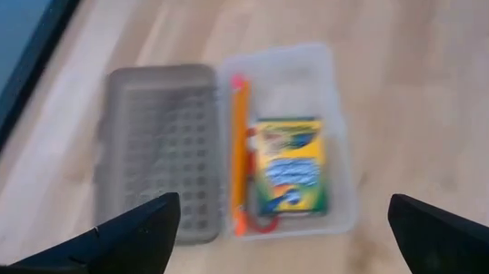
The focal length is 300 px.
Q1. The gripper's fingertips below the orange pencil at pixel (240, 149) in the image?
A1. Yes.

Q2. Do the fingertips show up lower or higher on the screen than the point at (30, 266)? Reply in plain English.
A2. The fingertips are higher in the 2D image.

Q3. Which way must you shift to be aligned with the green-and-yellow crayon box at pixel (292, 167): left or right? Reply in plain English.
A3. The green-and-yellow crayon box at pixel (292, 167)? right.

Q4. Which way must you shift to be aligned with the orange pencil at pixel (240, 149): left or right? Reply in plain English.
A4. The orange pencil at pixel (240, 149)? left.

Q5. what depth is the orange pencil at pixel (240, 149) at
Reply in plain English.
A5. I'd say 33.4 centimetres.

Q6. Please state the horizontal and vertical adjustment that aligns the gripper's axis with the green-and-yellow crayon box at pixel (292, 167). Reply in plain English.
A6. Move 2.6 centimetres right and 5.3 centimetres down.

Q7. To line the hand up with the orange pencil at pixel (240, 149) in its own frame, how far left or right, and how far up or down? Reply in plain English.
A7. It's 2.9 centimetres left and 4.6 centimetres down in the gripper's frame.

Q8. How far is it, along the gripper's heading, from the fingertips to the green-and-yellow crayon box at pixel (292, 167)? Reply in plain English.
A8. About 18.2 centimetres.

